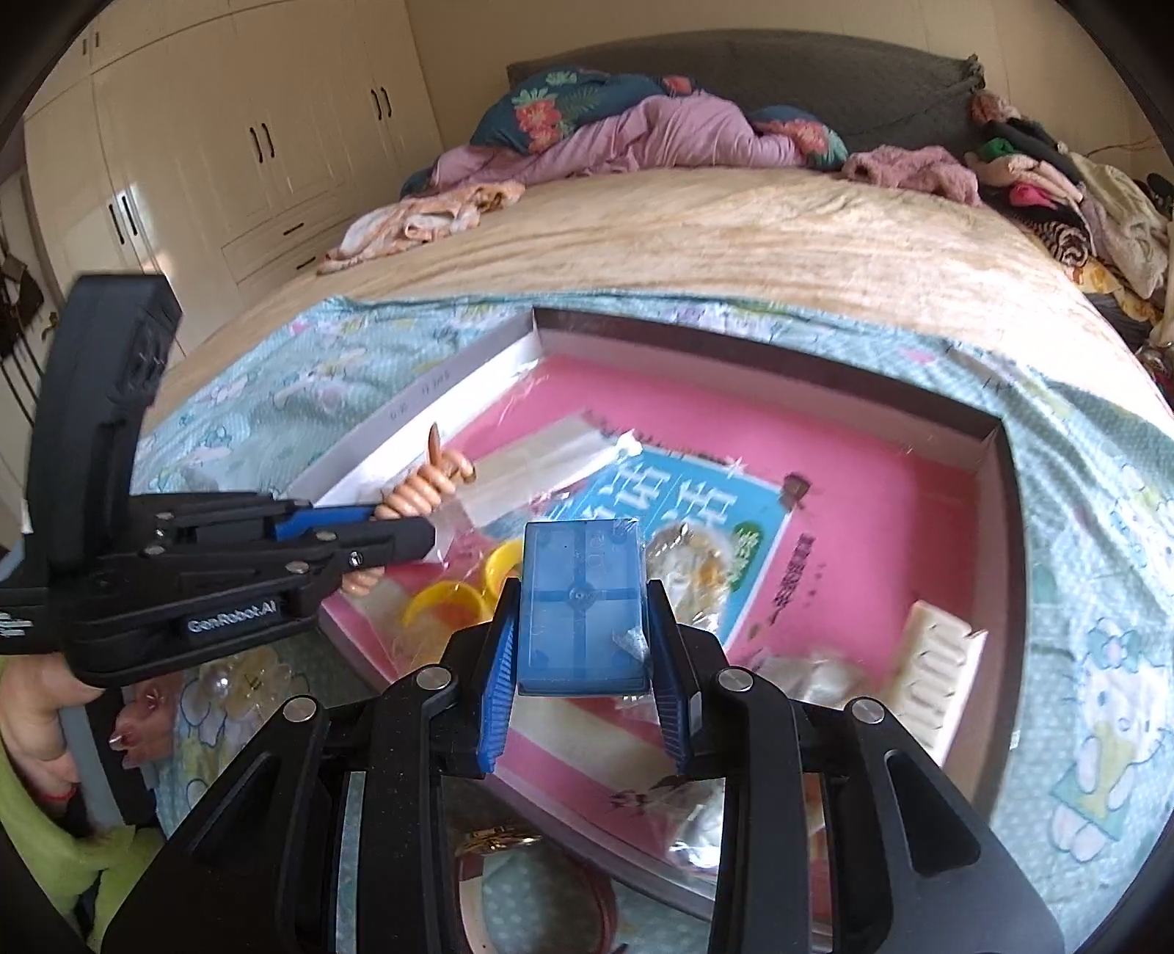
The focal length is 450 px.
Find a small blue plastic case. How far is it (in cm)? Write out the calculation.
Location: (580, 621)
Edges: (520, 610), (644, 606)
Span in the image = √((644 − 520)² + (610 − 606)²) = 124 px
Physical span ≈ 2.8 cm
Distance = focal length × physical span / span in the image = 450 × 2.8 / 124 = 10.2 cm
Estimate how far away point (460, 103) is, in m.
1.893
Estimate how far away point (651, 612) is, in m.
0.100
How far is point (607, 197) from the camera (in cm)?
80.8
